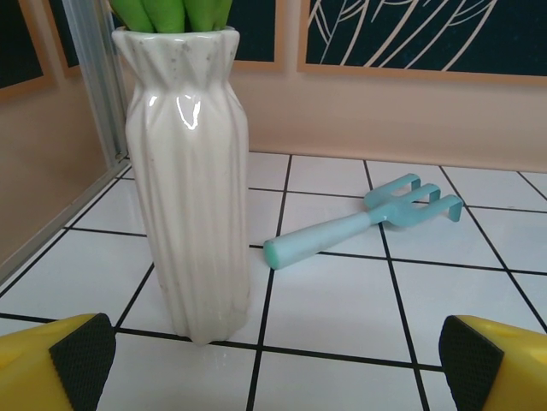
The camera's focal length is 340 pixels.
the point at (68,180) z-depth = 43.2 centimetres
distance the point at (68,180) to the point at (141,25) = 37.1 centimetres
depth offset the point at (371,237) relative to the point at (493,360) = 24.7 centimetres
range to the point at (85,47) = 43.0 centimetres
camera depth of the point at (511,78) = 41.8 centimetres
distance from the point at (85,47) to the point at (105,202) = 21.9 centimetres
